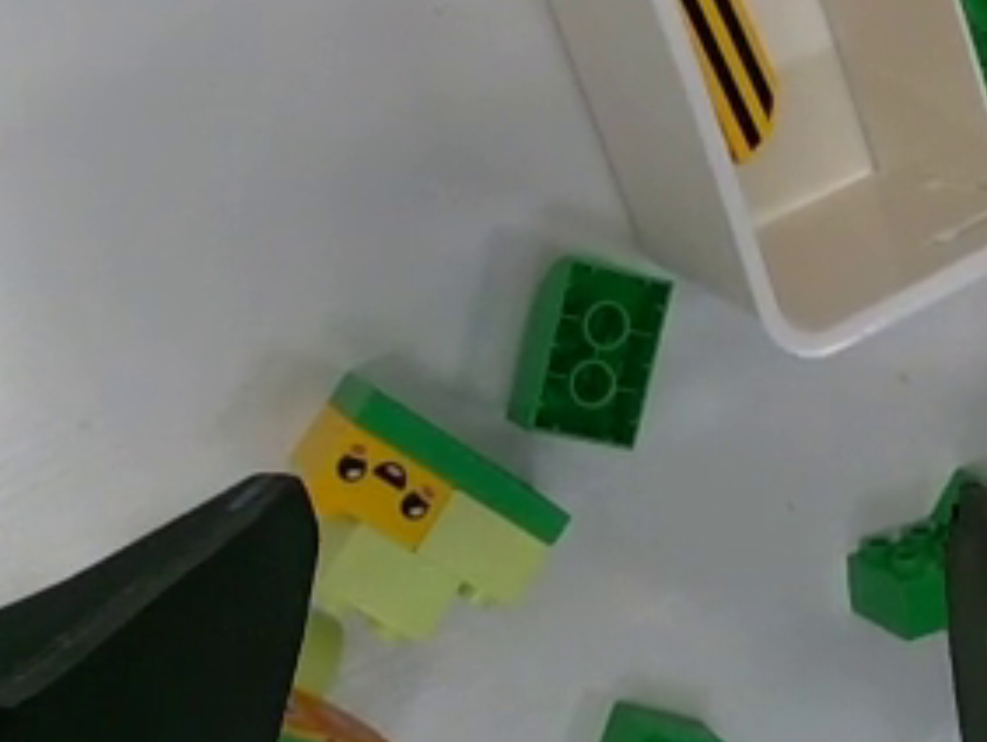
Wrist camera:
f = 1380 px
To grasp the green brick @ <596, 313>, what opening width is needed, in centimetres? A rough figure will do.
4
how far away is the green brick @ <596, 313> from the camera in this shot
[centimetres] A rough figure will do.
37
